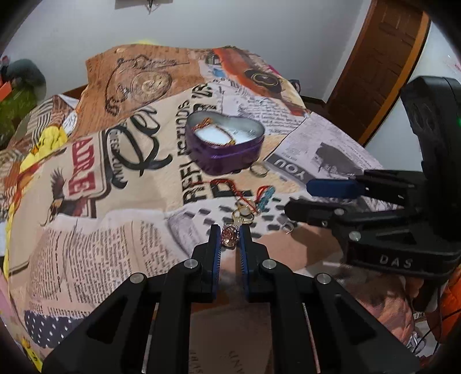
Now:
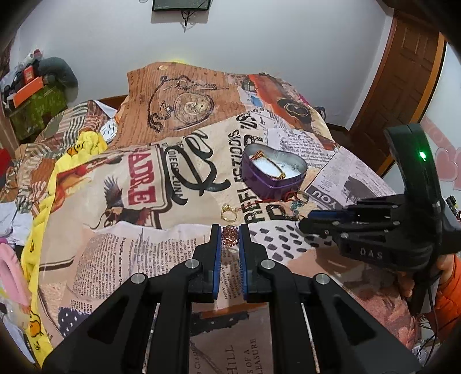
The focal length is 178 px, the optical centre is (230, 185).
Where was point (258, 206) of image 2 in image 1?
[200, 182]
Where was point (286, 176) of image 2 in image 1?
[236, 143]
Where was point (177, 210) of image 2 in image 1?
[115, 195]
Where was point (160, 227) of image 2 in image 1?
[95, 216]
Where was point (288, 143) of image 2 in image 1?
[247, 109]
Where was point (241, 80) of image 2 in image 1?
[205, 54]
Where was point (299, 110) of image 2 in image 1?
[268, 80]
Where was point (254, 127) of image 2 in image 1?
[209, 95]
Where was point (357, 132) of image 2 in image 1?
[335, 104]
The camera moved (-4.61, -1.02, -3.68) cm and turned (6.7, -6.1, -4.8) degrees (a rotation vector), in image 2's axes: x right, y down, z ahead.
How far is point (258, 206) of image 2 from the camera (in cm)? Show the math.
In image 1: (200, 182)
Lens distortion: small
Without the rotation = (200, 182) rotated by (-6.7, 6.1, 4.8) degrees = (219, 201)
Disparity in x = 219 − 258 = -39 px
Pixels from centre = 219 − 230 = -11 px
Depth = (focal length × move right − pixels from centre × move ahead) / disparity = (178 × (-4.61) − (-11) × (-3.68)) / (-39) = (-820.58 − 40.48) / (-39) = -861.06 / (-39) = 22.1 cm
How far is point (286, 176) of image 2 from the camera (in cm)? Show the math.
In image 1: (236, 143)
Lens distortion: small
Without the rotation = (236, 143) rotated by (-6.7, 6.1, 4.8) degrees = (257, 166)
Disparity in x = 257 − 286 = -29 px
Pixels from centre = 257 − 230 = 27 px
Depth = (focal length × move right − pixels from centre × move ahead) / disparity = (178 × (-4.61) − 27 × (-3.68)) / (-29) = (-820.58 − (-99.36)) / (-29) = -721.22 / (-29) = 24.9 cm
